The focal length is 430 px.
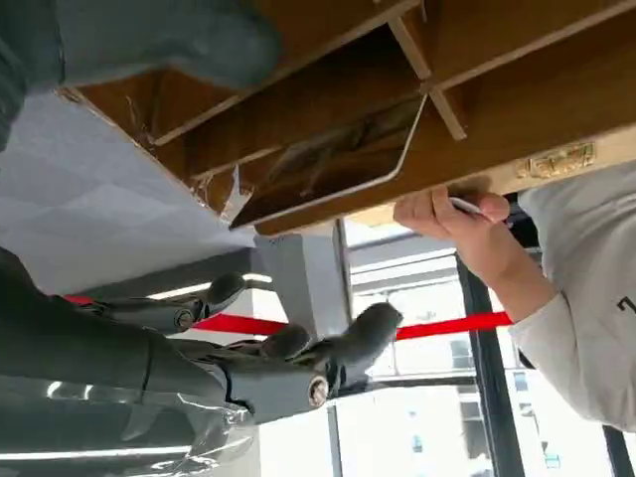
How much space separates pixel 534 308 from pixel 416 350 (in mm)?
3140

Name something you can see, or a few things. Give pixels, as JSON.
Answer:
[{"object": "box", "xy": [510, 69]}, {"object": "card", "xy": [329, 166]}]

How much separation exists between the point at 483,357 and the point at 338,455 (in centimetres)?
158.1

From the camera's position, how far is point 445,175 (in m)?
0.150

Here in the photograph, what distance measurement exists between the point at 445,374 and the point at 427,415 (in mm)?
377

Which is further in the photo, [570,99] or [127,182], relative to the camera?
[127,182]

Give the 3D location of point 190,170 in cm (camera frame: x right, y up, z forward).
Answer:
(-5.5, 2.9, 18.2)

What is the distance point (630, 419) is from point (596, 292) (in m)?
0.205

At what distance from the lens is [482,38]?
0.409 ft

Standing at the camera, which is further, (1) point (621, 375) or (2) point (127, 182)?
(2) point (127, 182)

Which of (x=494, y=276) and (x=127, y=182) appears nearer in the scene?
(x=494, y=276)

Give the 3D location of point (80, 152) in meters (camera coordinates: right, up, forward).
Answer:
(-1.068, 0.388, 1.855)

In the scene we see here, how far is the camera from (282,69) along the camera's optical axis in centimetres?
13.0

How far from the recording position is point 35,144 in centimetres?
176.5

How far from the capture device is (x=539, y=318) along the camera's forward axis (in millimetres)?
753

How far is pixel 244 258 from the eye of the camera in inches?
136.38

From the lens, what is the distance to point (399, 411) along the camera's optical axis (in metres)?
3.678

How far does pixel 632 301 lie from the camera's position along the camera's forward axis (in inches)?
27.93
